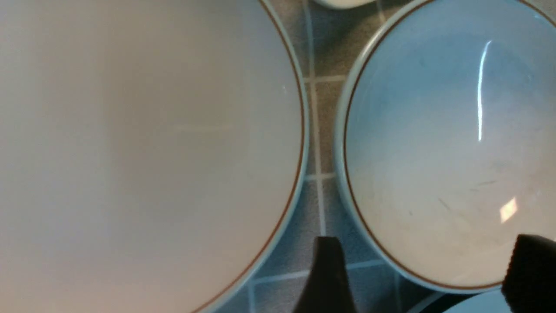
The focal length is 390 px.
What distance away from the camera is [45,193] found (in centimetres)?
16.5

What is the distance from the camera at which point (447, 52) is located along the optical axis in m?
0.189

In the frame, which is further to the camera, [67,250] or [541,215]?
[541,215]

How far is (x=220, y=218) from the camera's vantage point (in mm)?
177

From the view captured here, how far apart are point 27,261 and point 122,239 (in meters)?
0.037

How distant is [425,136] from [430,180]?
0.075 ft

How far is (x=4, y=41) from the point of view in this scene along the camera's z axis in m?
0.160

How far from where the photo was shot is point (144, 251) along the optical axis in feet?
0.568

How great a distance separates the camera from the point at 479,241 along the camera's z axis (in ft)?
0.652

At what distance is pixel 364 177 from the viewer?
0.191 meters

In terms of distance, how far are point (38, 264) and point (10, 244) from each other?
0.013 meters

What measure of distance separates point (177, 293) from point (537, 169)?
0.191 metres

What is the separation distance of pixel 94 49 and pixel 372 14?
0.131 meters

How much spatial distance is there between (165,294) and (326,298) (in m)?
0.107

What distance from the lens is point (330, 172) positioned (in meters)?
0.197

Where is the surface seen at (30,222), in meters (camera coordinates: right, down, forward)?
(-0.106, 0.024, 0.163)

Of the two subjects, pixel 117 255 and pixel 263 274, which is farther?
pixel 263 274

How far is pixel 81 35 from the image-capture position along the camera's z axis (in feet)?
0.546

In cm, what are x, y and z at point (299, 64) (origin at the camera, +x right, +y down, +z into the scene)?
(0.7, -4.8, 19.1)

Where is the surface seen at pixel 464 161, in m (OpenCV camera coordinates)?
(0.094, -0.001, 0.210)
